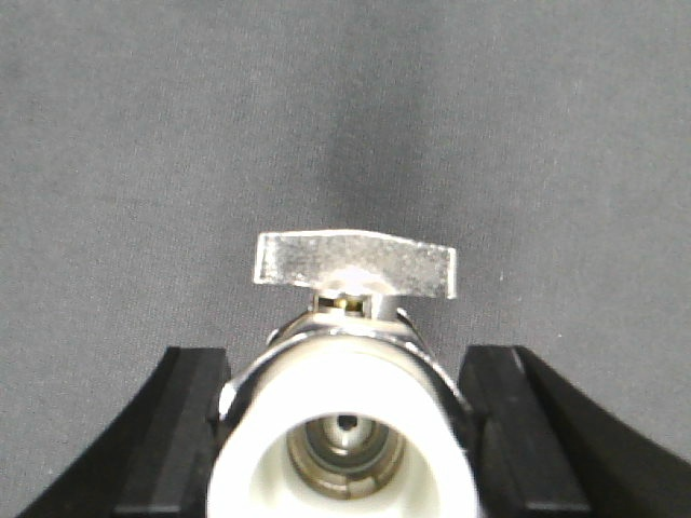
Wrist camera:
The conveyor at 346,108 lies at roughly 34.0 cm from the camera.
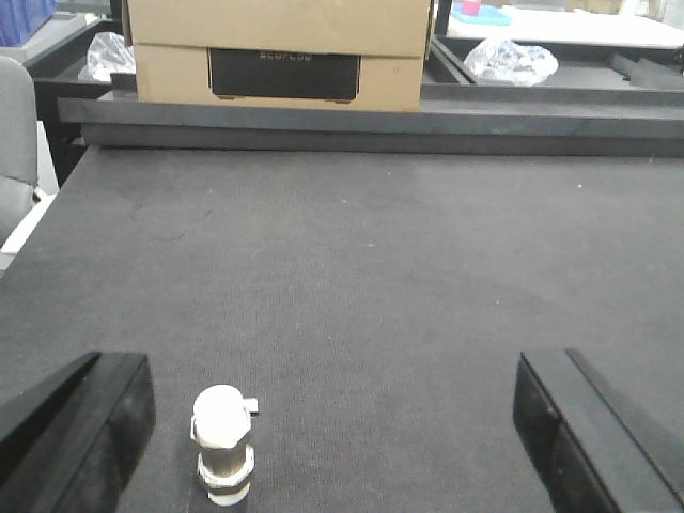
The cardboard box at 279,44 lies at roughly 81.8 cm from the camera.
